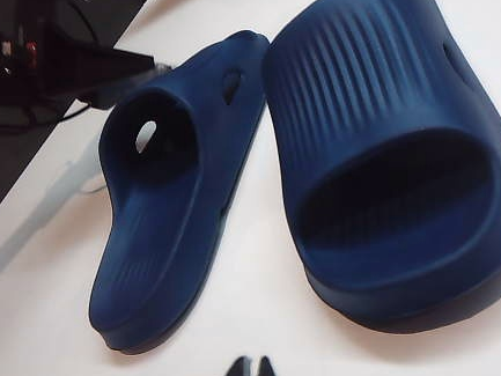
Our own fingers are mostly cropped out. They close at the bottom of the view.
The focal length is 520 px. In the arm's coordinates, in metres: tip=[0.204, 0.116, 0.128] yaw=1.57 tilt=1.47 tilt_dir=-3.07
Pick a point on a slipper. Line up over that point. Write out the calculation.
Slipper: pixel (171, 184)
Going straight down, the gripper lands: below the picture
Error right in the picture: about -0.173 m
Error up in the picture: about 0.235 m
Picture right, in the arm's axes = (cos(yaw), sin(yaw)) = (cos(1.57), sin(1.57)) = (0.001, 1.000)
Picture up, in the arm's axes = (-sin(yaw), cos(yaw)) = (-1.000, 0.001)
Move = error right * picture right + error up * picture up = -0.173 * (0.001, 1.000) + 0.235 * (-1.000, 0.001) = (-0.235, -0.173) m
Target = tip + move = (0.204, 0.116) + (-0.235, -0.173) = (-0.031, -0.057) m
Length of the move = sqrt((-0.235)^2 + (-0.173)^2) = 0.292 m
Already lined up (within 0.02 m)? 0.292 >= 0.02, so no
